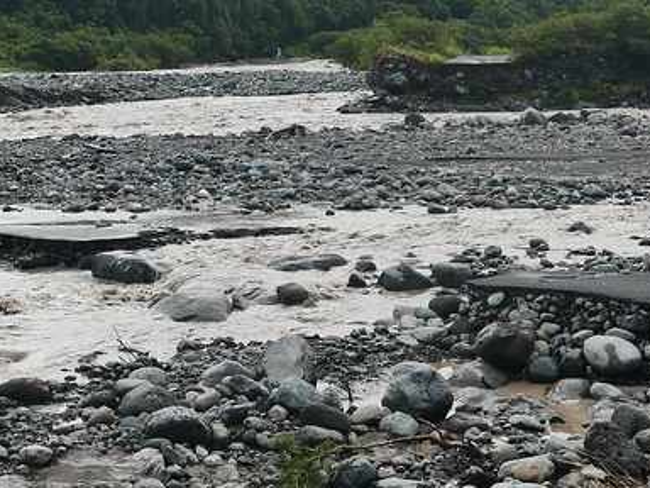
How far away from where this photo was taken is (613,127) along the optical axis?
867 inches

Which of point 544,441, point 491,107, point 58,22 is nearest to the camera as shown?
point 544,441

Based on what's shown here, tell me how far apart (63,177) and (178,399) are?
9.89m

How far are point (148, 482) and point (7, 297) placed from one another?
420 cm

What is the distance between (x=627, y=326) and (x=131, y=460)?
2587 millimetres

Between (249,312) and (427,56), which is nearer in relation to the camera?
(249,312)

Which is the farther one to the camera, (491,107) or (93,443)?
(491,107)

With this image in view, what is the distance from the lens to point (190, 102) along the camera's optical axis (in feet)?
108

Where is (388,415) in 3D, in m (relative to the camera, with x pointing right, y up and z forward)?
(0.27, -0.72, 5.83)

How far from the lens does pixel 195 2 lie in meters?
68.1

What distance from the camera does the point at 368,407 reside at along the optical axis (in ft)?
19.5

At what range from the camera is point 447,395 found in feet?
19.5

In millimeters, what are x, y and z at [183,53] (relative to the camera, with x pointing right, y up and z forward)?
(-6101, 8262, 61026)

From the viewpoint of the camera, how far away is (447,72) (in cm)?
3123

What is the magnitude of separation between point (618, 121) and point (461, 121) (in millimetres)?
3626

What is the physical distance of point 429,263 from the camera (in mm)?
9731

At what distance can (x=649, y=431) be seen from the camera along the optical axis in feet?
17.3

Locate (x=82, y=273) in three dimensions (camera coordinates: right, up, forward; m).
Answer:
(-1.68, -0.21, 9.82)

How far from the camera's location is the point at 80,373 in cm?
706

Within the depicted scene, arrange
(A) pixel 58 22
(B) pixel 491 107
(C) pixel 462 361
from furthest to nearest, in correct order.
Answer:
(A) pixel 58 22 → (B) pixel 491 107 → (C) pixel 462 361

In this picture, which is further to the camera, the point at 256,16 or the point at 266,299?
the point at 256,16

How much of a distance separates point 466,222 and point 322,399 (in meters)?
5.81

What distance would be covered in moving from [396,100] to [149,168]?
15.2 meters
